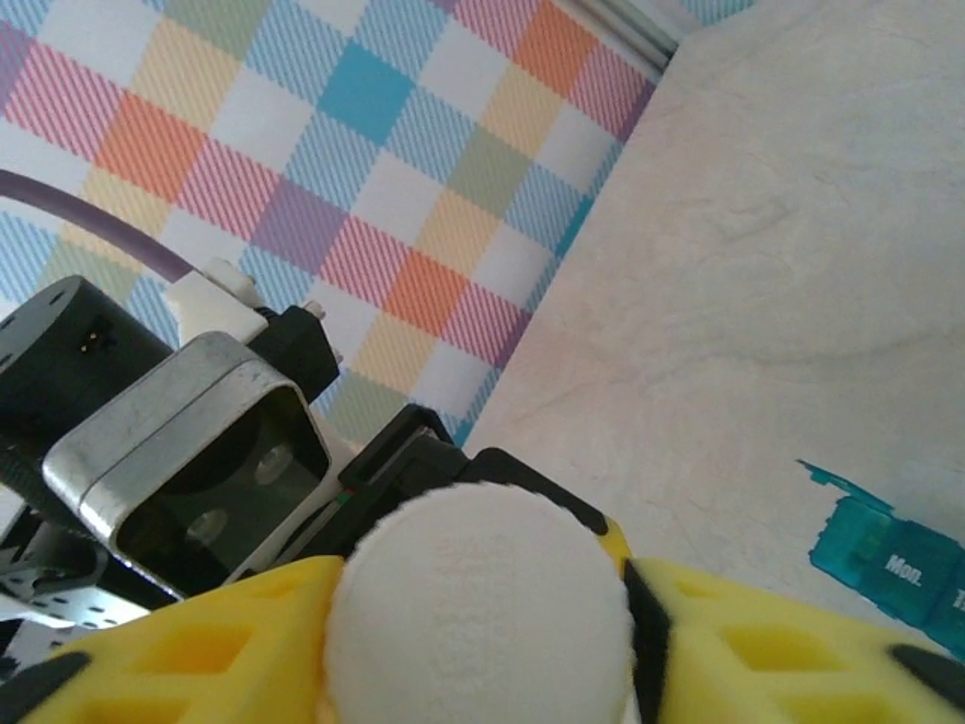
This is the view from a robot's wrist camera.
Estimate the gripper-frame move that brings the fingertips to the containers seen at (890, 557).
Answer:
right by 7.0 in, down by 4.6 in and forward by 4.9 in
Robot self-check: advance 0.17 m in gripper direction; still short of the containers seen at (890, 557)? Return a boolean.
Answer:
false
